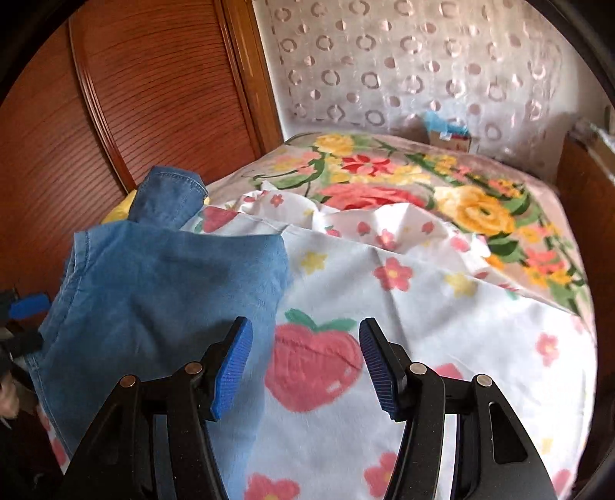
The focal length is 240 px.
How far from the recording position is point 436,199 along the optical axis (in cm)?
68.2

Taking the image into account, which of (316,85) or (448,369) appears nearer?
(448,369)

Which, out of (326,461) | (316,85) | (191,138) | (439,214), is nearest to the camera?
(326,461)

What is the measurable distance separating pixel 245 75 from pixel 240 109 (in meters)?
0.176

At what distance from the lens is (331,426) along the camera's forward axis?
12.5 centimetres

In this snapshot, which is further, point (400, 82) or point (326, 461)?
point (400, 82)

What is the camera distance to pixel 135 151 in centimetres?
57.6

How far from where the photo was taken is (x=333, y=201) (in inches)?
28.97

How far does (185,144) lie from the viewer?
0.742 metres

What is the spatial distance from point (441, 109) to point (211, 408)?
181.9cm

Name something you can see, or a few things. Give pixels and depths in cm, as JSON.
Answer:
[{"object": "brown slatted wooden door", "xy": [135, 96], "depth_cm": 48.5}, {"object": "bed", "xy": [442, 308], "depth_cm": 16.9}]

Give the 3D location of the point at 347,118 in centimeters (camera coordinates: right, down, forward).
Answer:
(32.1, -110.5, 157.5)

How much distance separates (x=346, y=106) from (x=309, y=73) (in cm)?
39.8

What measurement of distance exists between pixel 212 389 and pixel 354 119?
6.264 ft

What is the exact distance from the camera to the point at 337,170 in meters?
0.871

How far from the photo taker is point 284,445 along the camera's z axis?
120 millimetres

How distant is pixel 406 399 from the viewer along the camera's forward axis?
0.065m

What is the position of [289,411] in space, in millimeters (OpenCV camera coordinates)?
(-10, 96, 134)
